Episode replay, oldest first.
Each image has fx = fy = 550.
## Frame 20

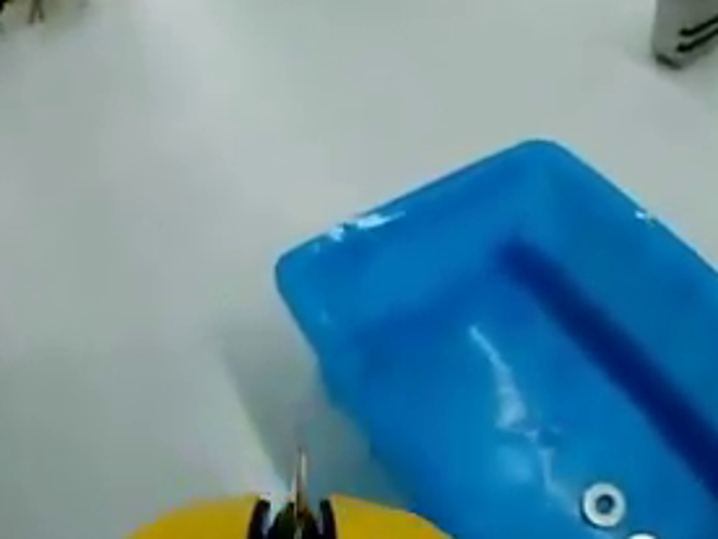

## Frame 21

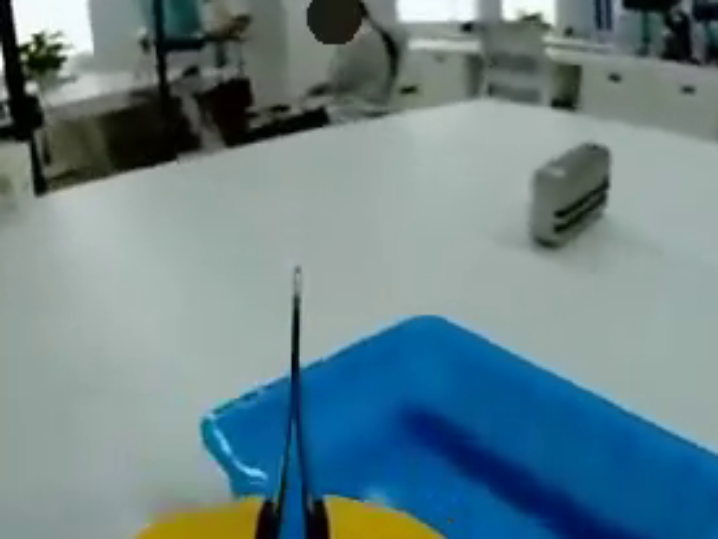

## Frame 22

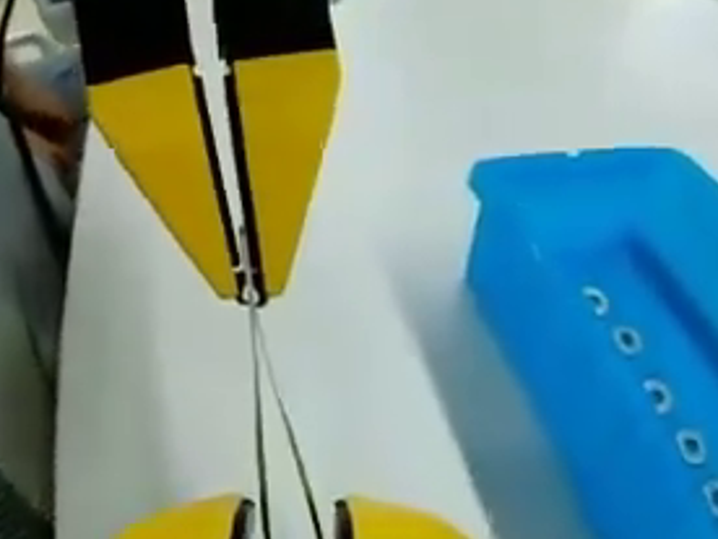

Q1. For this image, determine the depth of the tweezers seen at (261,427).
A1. It's 0.168 metres away.

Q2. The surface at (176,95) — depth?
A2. About 0.092 metres.

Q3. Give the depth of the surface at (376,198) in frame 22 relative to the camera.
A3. 0.264 metres or so.

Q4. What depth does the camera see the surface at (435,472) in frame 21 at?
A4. It's roughly 0.227 metres from the lens.

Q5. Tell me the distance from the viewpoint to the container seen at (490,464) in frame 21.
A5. Around 0.225 metres.

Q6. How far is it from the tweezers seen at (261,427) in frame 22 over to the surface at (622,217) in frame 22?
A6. It comes to 0.183 metres.

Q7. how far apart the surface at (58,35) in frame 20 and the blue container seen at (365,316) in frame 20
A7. Somewhere around 0.498 metres.

